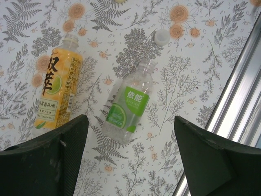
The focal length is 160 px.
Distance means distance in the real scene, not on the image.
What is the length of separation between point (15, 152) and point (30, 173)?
0.039 ft

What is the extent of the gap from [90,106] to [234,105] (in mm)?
292

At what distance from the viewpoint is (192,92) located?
12.66 inches

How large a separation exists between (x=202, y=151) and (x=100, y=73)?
0.293 metres

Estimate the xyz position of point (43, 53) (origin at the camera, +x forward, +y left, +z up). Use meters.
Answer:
(0.376, 0.202, 0.107)

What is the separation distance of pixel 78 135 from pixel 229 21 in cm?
37.4

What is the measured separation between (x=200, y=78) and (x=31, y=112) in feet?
1.234

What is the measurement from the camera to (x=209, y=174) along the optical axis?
0.279 ft

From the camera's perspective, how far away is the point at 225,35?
32.7 cm

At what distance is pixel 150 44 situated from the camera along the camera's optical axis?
0.345 m

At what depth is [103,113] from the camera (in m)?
0.340

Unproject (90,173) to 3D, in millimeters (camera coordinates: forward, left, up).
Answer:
(328, 80, -155)

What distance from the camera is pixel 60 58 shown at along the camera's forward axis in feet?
0.986

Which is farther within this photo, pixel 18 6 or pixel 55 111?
pixel 18 6

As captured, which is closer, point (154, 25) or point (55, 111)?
point (55, 111)

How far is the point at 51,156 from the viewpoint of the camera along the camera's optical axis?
8.4 cm

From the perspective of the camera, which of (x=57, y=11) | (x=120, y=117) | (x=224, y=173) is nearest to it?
(x=224, y=173)

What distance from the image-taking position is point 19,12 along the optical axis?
15.75 inches

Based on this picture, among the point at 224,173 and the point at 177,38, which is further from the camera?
the point at 177,38

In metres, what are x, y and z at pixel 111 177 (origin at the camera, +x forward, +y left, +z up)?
(0.321, 0.034, -0.160)

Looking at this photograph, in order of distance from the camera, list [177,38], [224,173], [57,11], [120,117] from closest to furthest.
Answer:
1. [224,173]
2. [120,117]
3. [177,38]
4. [57,11]

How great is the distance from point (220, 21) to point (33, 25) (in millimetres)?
433

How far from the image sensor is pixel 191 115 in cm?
31.6
